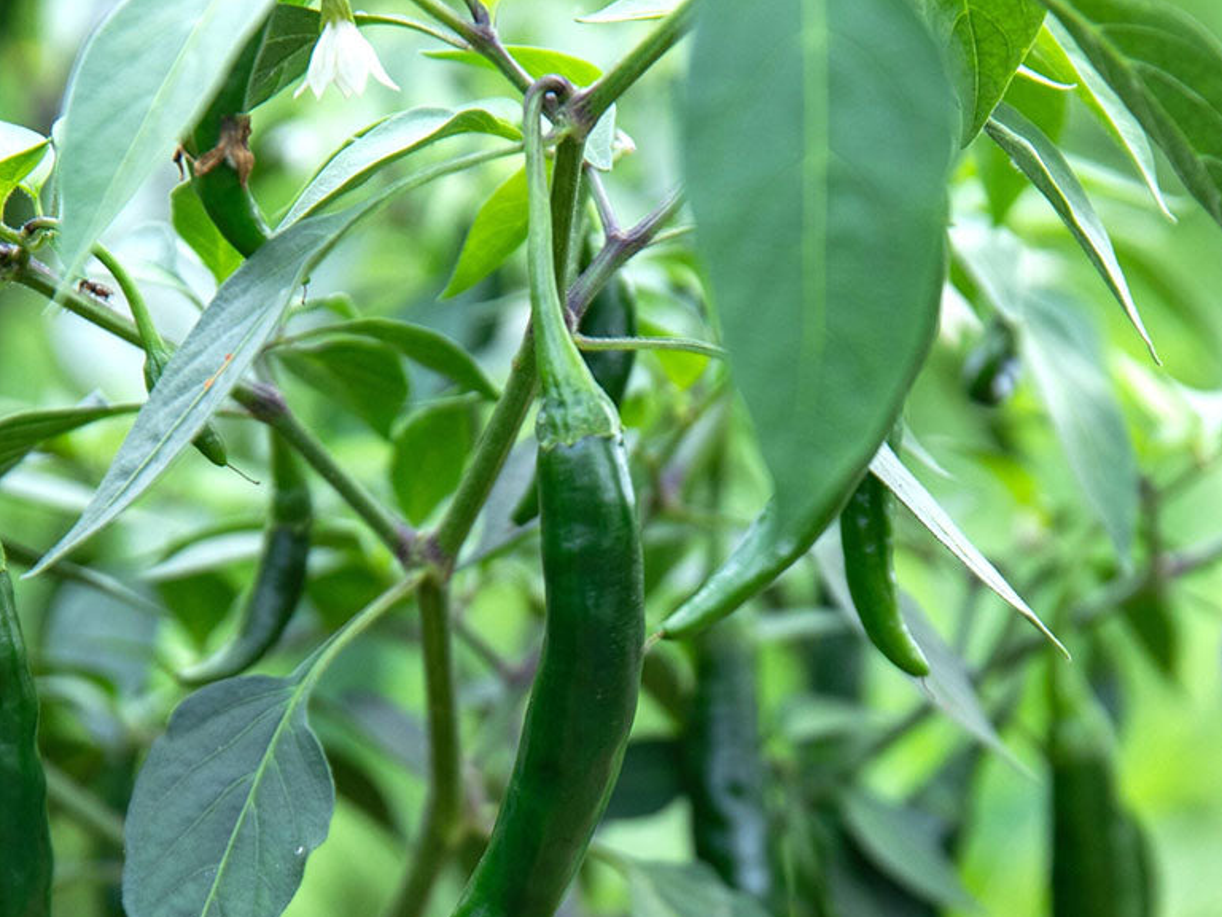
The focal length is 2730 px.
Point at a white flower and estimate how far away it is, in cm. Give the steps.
Location: (342, 61)
Edge pixels: (296, 89), (374, 51)
Size in the image = √((374 − 296)² + (89 − 51)²) = 87 px
Real size ≈ 1.2 cm
Distance = focal length × real size / size in the image = 2730 × 1.2 / 87 = 37.7 cm
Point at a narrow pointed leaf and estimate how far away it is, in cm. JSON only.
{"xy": [220, 836], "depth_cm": 37.3}
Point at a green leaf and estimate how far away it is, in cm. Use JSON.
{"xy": [813, 193], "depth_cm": 29.0}
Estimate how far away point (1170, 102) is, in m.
0.347
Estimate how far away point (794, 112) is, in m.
0.293
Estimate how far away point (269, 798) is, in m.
0.378
